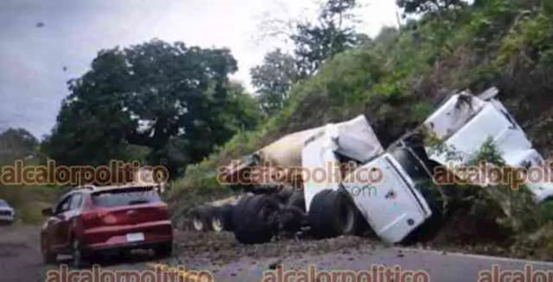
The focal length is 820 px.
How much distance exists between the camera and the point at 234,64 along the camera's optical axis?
1883 cm

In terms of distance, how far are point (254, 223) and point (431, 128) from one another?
3.34 m

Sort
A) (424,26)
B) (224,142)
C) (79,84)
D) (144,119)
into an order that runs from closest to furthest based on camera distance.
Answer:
(79,84) < (144,119) < (224,142) < (424,26)

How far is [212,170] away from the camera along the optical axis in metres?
20.3

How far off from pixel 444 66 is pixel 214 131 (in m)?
5.34

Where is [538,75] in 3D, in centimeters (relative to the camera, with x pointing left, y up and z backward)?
(-488, 122, -1521)

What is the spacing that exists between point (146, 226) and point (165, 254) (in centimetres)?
65

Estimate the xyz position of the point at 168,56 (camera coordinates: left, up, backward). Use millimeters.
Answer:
(1930, 1507, -14594)

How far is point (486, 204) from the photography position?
1188 centimetres

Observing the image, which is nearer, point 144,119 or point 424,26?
point 144,119

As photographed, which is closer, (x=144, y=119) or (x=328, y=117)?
(x=144, y=119)

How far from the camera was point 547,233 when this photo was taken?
10453mm

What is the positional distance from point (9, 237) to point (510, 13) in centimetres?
1279

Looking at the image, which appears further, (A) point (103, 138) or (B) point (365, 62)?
(B) point (365, 62)

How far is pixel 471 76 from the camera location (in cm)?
1648

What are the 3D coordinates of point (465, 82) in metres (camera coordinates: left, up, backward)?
(-3.80, 1.18, -16.50)

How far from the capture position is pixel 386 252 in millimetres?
11227

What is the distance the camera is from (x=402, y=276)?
890 cm

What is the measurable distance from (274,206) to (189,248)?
5.45 feet

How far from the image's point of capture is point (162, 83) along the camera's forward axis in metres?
14.2

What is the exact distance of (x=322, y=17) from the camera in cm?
3888

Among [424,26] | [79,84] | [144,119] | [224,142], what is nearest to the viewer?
[79,84]

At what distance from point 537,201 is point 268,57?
2900cm
